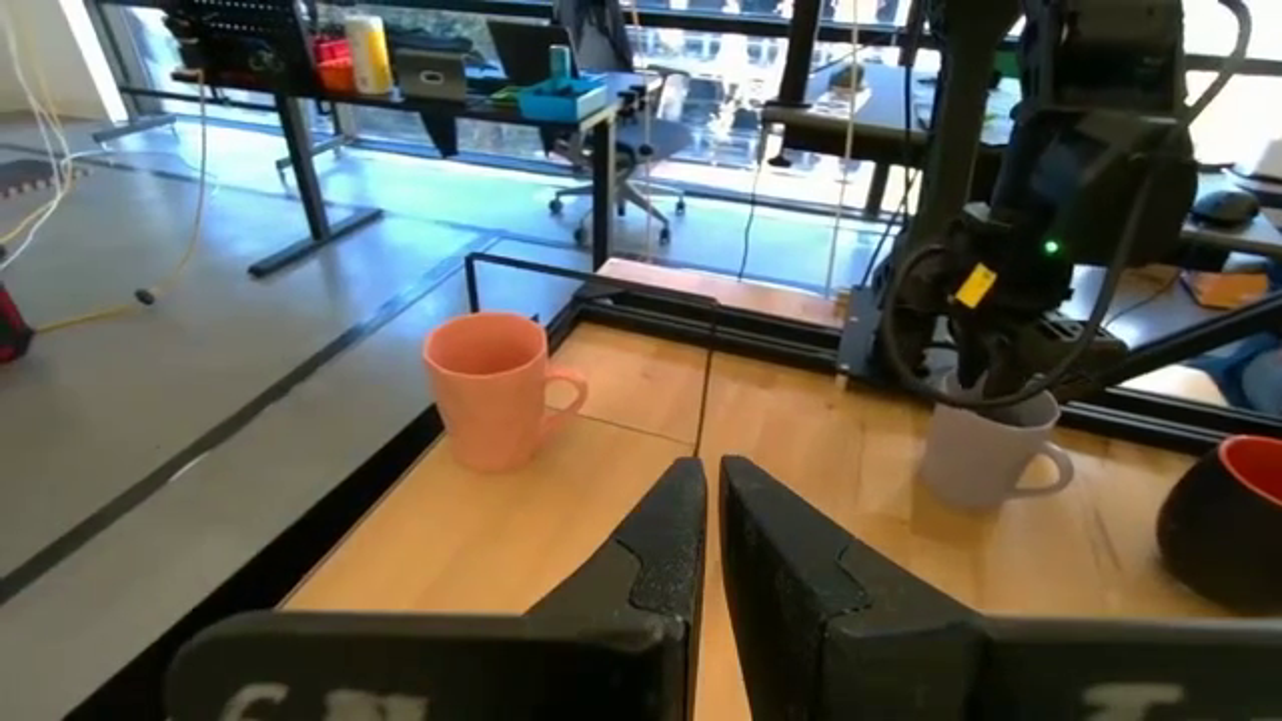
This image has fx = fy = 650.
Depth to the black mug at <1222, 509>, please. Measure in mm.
452 mm
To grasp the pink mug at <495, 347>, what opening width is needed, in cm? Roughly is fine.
10 cm
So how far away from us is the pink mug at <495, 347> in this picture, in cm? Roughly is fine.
51 cm
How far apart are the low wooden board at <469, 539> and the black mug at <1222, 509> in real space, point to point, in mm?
531 mm
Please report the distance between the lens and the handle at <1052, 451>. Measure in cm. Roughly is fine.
51 cm
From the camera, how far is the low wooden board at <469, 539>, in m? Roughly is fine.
0.45 m
